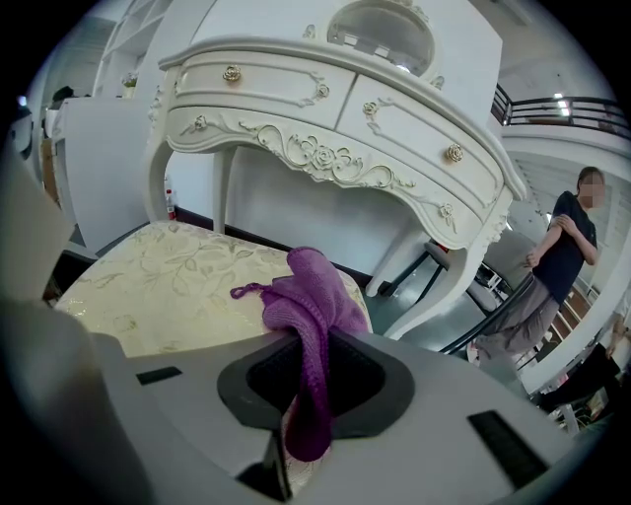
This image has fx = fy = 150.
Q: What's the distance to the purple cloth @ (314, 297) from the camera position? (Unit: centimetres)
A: 10.8
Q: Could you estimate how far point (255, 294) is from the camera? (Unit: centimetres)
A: 13.1
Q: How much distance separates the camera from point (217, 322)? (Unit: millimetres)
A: 97
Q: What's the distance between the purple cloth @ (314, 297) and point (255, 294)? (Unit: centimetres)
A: 6.0
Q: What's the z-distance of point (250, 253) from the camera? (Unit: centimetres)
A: 17.5
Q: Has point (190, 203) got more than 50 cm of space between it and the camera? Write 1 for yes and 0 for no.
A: 1
